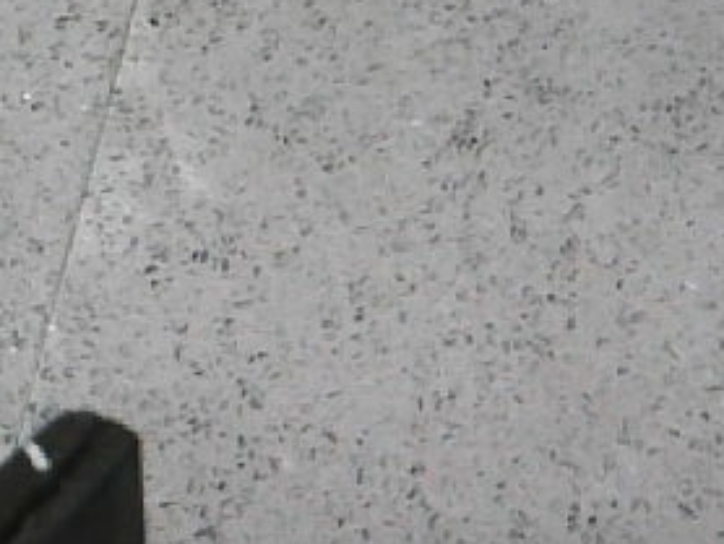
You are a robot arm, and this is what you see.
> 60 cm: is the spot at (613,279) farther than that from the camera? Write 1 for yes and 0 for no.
0
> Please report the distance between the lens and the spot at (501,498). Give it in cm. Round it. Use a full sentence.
The distance from the camera to the spot at (501,498) is 25 cm.
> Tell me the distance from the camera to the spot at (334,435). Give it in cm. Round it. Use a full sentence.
The camera's distance to the spot at (334,435) comes out to 26 cm.
